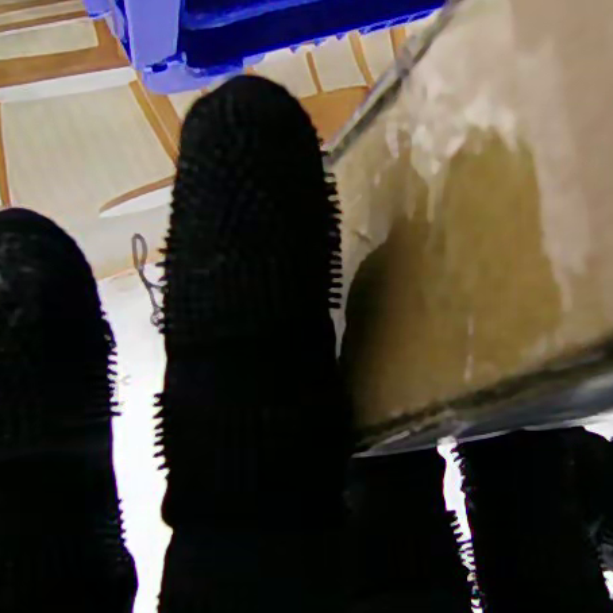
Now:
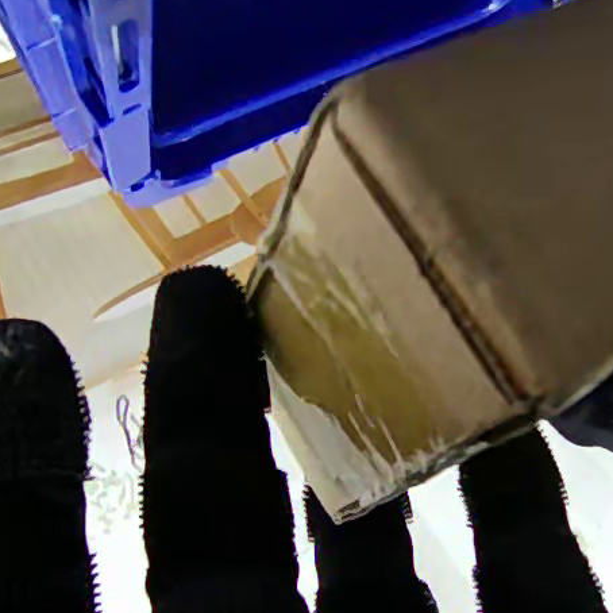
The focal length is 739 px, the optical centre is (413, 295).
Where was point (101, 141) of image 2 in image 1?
[125, 3]
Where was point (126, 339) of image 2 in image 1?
[129, 238]
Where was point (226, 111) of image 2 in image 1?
[266, 2]
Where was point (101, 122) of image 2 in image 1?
out of view
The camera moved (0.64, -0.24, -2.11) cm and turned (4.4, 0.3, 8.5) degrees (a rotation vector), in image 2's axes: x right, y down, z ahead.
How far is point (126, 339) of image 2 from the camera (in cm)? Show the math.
Match in image 1: (129, 238)
Lens distortion: small
With the camera's turn undone = (129, 238) rotated by (-4.4, -0.3, -8.5) degrees = (124, 338)
Disparity in x = 124 - 126 = -2 px, too small to triangulate
Estimated depth ≈ 66.0 cm
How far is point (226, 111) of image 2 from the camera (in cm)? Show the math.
Match in image 1: (266, 2)
Lens distortion: small
With the camera's turn undone = (266, 2) rotated by (-4.4, -0.3, -8.5) degrees = (229, 90)
Disparity in y = 90 - 111 = -21 px
Pixels from centre = 90 - 295 = -205 px
Depth = (focal length · move down - pixels from centre · move ahead) / disparity = (739 · (-0.24) - (-205) · (-2.11)) / (-21) = (-177.36 - 432.55) / (-21) = -609.91 / (-21) = 29.0 cm
